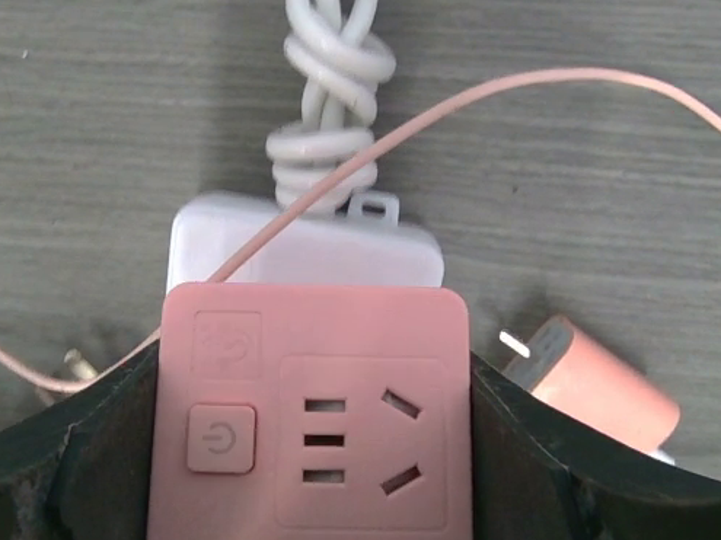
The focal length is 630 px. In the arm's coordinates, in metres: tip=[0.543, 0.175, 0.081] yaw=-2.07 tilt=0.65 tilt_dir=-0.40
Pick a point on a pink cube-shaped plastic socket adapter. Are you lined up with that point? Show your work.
Pink cube-shaped plastic socket adapter: at (309, 482)
Where the gripper would land if it went straight down: (315, 358)
Error right in the image ≈ 0.003 m
Error up in the image ≈ -0.009 m
Image right, in the arm's axes = (cos(yaw), sin(yaw)) = (cos(-2.07), sin(-2.07)) = (-0.479, -0.878)
Image up, in the arm's axes = (-sin(yaw), cos(yaw)) = (0.878, -0.479)
Move = error right × image right + error up × image up = 0.003 × (-0.479, -0.878) + (-0.009) × (0.878, -0.479) = (-0.009, 0.002) m
Goal = tip + move = (0.543, 0.175) + (-0.009, 0.002) = (0.534, 0.177) m
Length of the move = √((-0.009)² + 0.002²) = 0.009 m
Lined up (within 0.02 m)? 0.009 < 0.02, so yes
